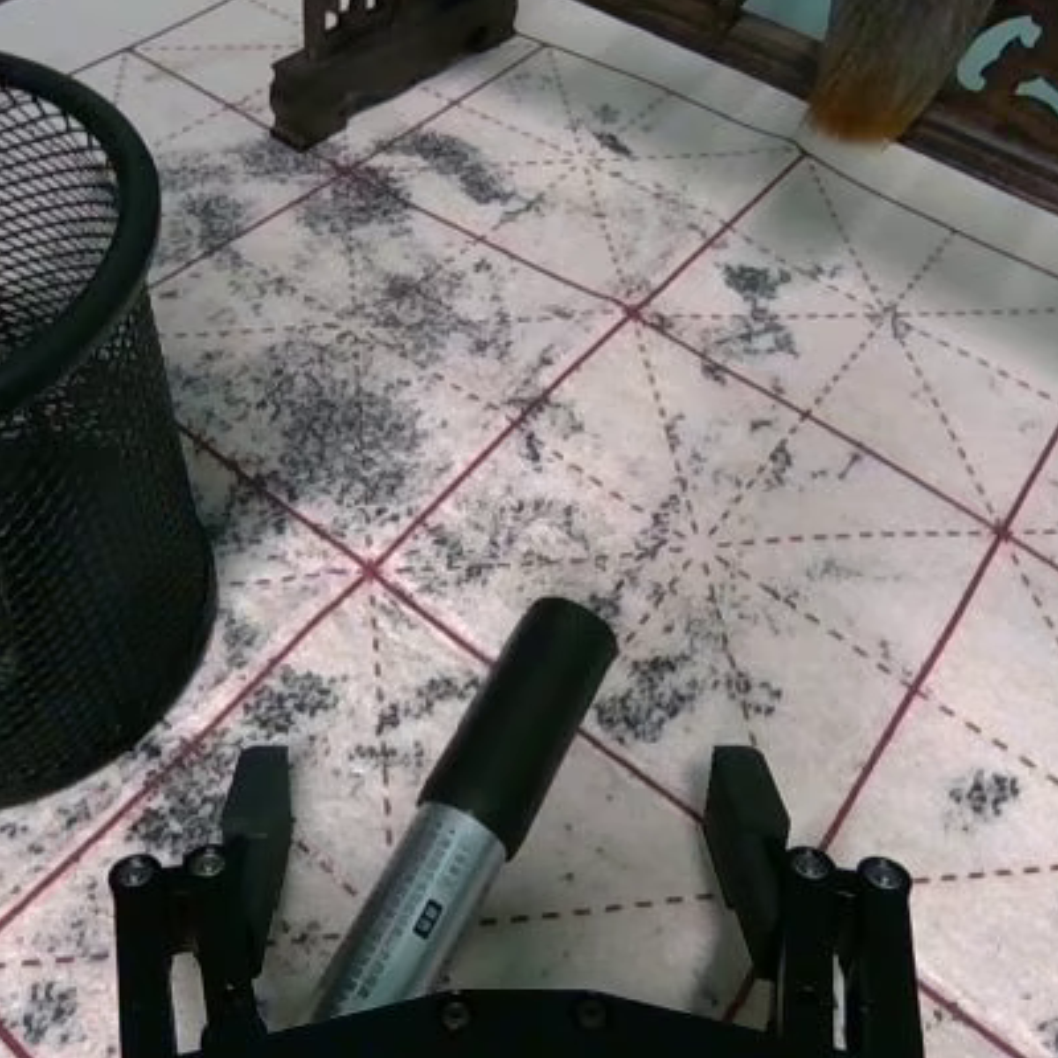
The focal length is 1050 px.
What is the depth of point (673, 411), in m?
0.245
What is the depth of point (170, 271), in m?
0.269
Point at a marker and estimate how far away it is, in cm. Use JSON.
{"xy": [490, 781], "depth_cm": 17.2}
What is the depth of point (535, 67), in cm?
34.2
